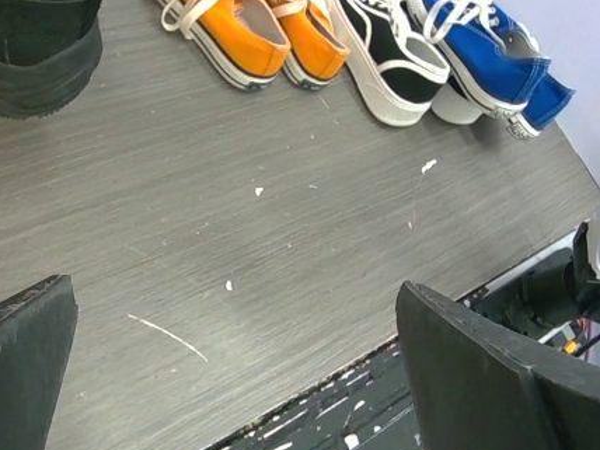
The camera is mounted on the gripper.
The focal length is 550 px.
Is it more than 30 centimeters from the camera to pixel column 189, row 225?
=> Yes.
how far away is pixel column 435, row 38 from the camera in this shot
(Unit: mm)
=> 642 millimeters from the camera.
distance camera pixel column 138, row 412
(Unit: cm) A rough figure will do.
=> 43 centimeters or so.
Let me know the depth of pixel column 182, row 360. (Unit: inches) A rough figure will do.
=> The depth is 18 inches.
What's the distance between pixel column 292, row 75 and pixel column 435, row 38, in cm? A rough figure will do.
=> Estimated: 17 centimeters.
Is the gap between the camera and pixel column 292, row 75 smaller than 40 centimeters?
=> No.
